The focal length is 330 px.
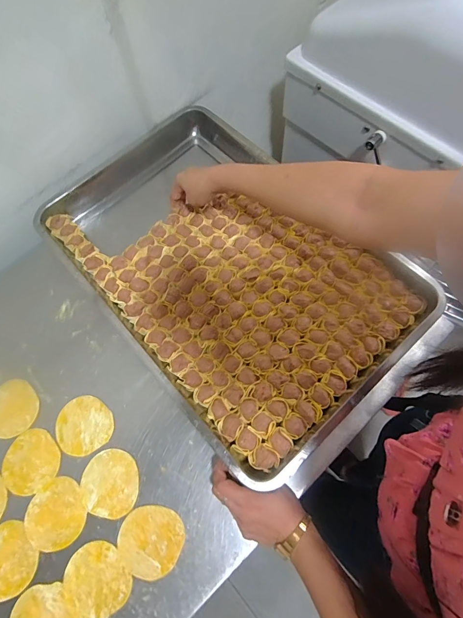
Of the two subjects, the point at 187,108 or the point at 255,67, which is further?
the point at 255,67

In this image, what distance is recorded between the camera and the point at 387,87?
53.1cm

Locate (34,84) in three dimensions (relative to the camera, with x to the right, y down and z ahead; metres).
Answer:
(-0.304, -0.347, 0.502)

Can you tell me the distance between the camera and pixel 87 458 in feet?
1.52

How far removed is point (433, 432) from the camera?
14.18 inches

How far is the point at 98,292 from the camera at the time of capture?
0.51 metres

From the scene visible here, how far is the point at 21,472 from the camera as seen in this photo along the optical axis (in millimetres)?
461

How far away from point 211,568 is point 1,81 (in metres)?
0.74

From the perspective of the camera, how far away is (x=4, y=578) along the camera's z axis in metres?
0.41

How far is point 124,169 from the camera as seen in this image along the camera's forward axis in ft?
2.15

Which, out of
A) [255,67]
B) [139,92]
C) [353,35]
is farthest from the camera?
[255,67]

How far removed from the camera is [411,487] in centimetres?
34.0

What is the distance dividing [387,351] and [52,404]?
50.2 centimetres

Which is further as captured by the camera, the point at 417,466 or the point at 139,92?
the point at 139,92

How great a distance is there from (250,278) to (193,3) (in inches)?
18.39

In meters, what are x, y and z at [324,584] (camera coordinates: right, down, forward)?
(0.097, 0.285, 0.338)

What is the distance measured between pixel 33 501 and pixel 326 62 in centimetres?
83.5

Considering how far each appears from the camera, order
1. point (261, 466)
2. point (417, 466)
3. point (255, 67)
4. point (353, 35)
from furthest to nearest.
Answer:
point (255, 67) > point (353, 35) > point (261, 466) > point (417, 466)

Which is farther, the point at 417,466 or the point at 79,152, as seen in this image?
the point at 79,152

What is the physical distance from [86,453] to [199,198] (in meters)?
0.40

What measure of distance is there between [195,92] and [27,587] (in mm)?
835

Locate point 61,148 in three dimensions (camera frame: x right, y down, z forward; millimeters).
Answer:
(-301, -284, 576)

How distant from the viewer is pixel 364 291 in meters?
0.50
